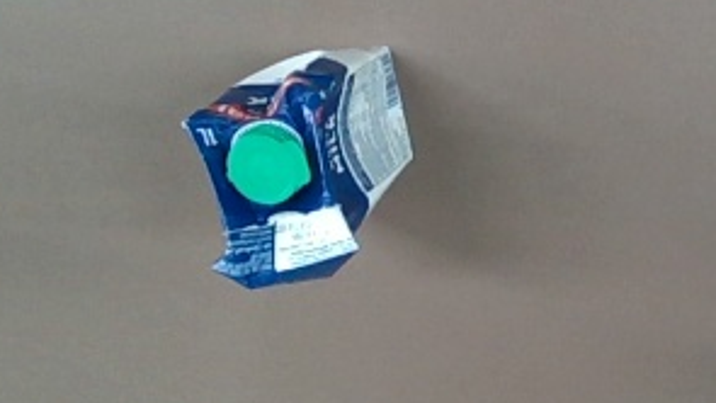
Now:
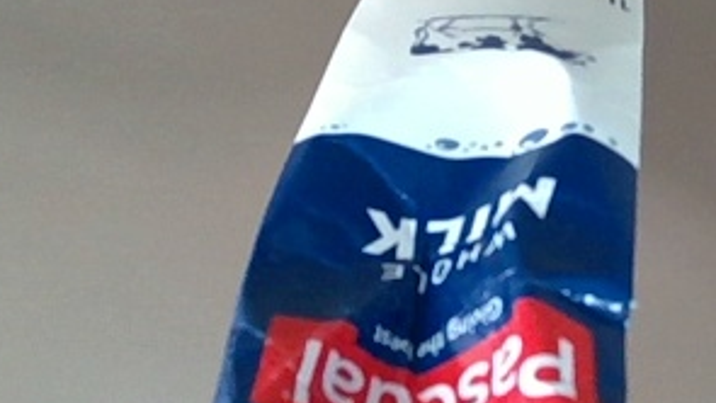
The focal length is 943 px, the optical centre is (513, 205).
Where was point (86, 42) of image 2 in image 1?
out of view
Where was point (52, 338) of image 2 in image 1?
out of view
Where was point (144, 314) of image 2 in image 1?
out of view
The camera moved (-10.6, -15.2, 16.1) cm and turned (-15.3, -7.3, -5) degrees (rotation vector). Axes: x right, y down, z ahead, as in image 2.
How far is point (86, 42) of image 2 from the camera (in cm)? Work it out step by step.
In image 1: out of view, so can't triangulate
Estimated depth ~ 42.3 cm
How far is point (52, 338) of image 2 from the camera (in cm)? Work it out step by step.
In image 1: out of view, so can't triangulate
Estimated depth ~ 51.8 cm
